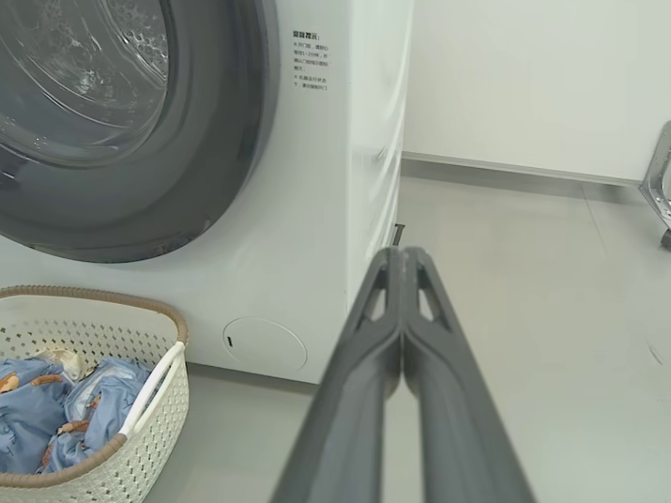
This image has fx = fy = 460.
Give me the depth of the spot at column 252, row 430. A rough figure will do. 582 mm
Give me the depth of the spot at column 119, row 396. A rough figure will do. 521 mm
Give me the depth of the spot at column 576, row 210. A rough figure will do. 1004 mm
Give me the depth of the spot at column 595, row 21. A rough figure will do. 819 mm
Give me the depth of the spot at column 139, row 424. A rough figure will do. 441 mm
